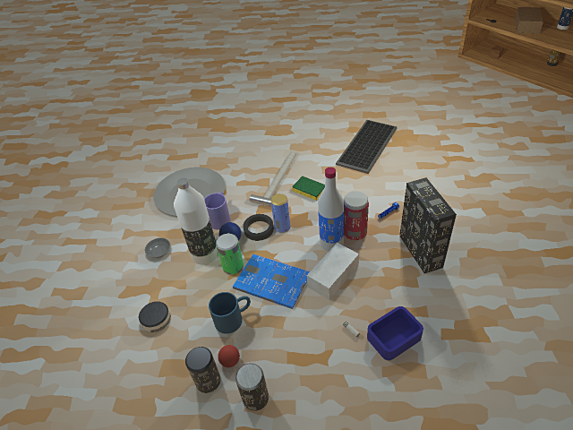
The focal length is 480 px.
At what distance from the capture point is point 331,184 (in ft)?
4.385

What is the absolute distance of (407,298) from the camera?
1363 millimetres

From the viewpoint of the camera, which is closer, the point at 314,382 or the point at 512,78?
the point at 314,382

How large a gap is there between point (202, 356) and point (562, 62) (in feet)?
6.648

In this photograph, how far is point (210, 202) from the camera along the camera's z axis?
1613 mm

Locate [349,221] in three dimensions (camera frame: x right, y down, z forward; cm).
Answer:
(19.4, 2.1, 147.1)

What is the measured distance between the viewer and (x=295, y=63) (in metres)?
2.368

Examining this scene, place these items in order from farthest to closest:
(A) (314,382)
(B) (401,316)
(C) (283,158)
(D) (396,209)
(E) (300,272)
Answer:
1. (C) (283,158)
2. (D) (396,209)
3. (E) (300,272)
4. (B) (401,316)
5. (A) (314,382)

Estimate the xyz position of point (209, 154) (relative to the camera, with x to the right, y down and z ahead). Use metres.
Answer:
(-0.304, -0.240, 1.905)

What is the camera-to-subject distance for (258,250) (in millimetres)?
1534

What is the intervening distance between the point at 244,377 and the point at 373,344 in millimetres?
360

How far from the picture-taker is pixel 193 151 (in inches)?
75.81

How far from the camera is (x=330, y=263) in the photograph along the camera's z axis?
140.0cm

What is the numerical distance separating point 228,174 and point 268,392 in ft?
2.888

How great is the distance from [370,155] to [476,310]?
714mm

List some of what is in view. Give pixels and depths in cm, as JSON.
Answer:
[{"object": "bowl", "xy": [158, 247], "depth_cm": 157.0}, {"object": "can", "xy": [252, 386], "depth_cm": 108.9}, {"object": "mug", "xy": [218, 213], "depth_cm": 156.1}, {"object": "tray", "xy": [394, 332], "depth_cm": 128.7}]

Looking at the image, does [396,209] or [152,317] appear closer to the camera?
[152,317]

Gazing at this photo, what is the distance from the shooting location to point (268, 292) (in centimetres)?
140.2
